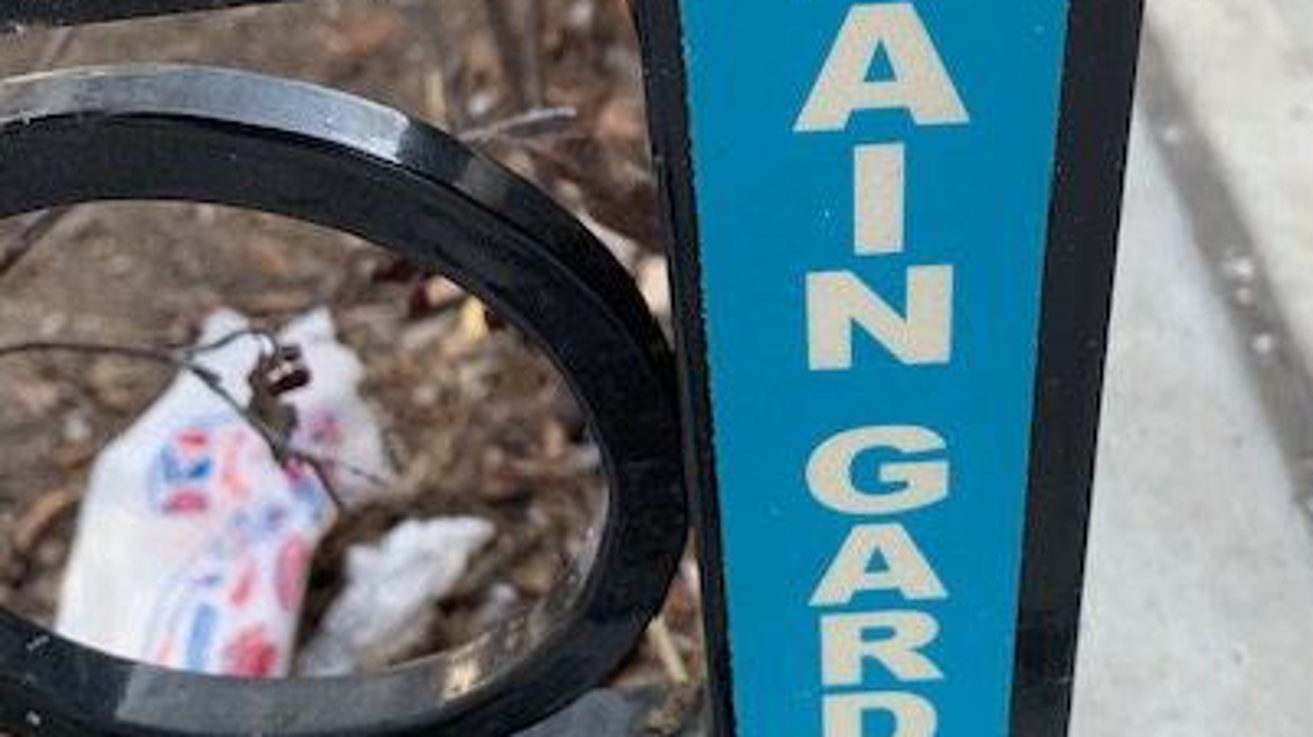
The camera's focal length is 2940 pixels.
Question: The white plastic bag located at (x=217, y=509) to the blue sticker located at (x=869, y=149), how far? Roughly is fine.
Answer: ~50 centimetres

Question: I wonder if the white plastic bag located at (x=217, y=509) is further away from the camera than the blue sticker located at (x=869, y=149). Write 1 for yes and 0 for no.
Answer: 1

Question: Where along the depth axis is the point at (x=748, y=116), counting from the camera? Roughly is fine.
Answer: The point at (x=748, y=116) sits about 55 centimetres away.

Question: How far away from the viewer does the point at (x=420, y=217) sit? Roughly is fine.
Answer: Roughly 59 centimetres.

